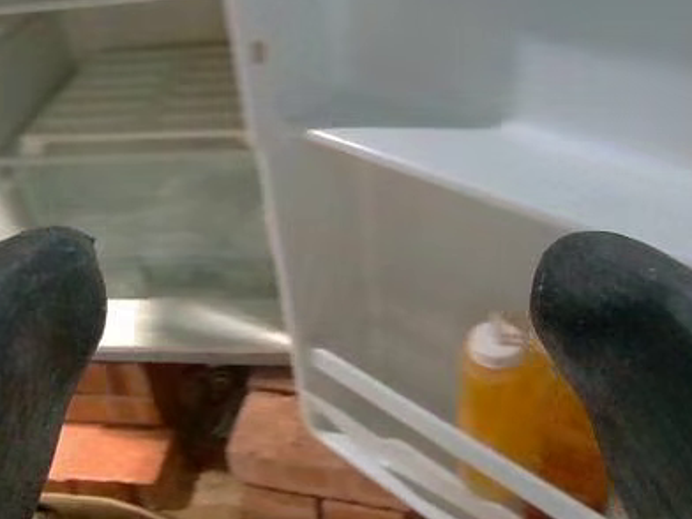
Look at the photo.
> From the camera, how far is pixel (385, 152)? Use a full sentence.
In this image, the depth of pixel (385, 152) is roughly 18.2 inches.
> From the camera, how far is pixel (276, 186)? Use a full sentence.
In this image, the depth of pixel (276, 186) is roughly 21.0 inches.
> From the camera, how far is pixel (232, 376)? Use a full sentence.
In this image, the depth of pixel (232, 376) is roughly 43.4 inches.
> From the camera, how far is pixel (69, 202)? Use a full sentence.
In this image, the depth of pixel (69, 202) is roughly 32.9 inches.
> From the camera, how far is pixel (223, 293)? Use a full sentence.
In this image, the depth of pixel (223, 293) is roughly 36.1 inches.
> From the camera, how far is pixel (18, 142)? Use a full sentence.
In this image, the depth of pixel (18, 142) is roughly 31.8 inches.
